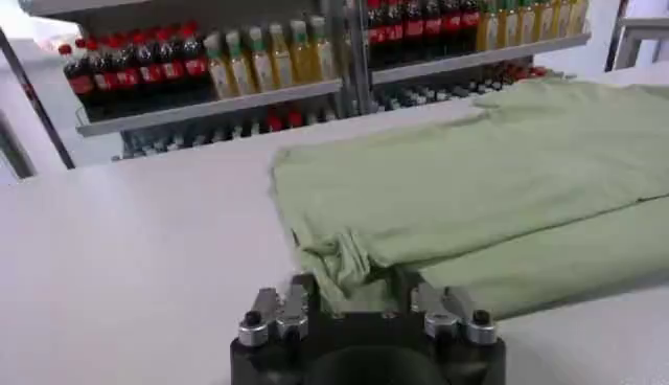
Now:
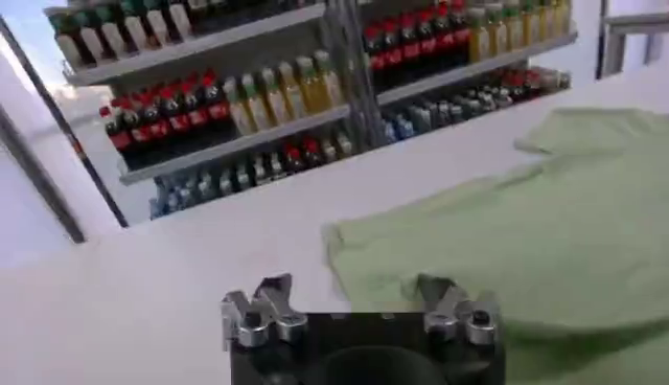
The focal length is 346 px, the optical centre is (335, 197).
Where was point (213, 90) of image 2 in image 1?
[193, 43]
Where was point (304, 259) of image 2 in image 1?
[246, 230]
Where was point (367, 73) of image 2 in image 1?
[364, 50]
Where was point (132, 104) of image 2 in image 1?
[99, 46]
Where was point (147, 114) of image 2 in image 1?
[115, 60]
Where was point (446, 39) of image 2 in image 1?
[453, 21]
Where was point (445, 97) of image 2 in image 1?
[445, 87]
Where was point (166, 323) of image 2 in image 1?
[44, 294]
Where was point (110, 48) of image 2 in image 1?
out of view
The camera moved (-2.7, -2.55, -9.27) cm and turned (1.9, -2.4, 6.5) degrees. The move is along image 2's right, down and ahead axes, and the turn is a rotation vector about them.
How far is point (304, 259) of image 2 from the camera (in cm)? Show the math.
Same point in image 1: (246, 230)
Lens distortion: small
With the camera's turn undone = (246, 230) rotated by (-1.9, 2.4, -6.5) degrees = (266, 250)
Shift in x = 266 - 304 = -38 px
Pixels from centre = 266 - 335 = -69 px
Depth = (focal length * move right - pixels from centre * move ahead) / shift = (346 * (-2.7) - (-69) * (-9.27)) / (-38) = (-934.2 - 639.63) / (-38) = -1573.83 / (-38) = 41.4 cm
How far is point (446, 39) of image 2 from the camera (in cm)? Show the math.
Same point in image 1: (453, 21)
Lens distortion: small
With the camera's turn undone = (453, 21) rotated by (-1.9, 2.4, -6.5) degrees = (447, 20)
Shift in y = 20 - 39 = -19 px
Pixels from centre = 20 - 197 = -177 px
Depth = (focal length * move down - pixels from centre * move ahead) / shift = (346 * (-2.55) - (-177) * (-9.27)) / (-19) = (-882.3 - 1640.79) / (-19) = -2523.09 / (-19) = 132.8 cm
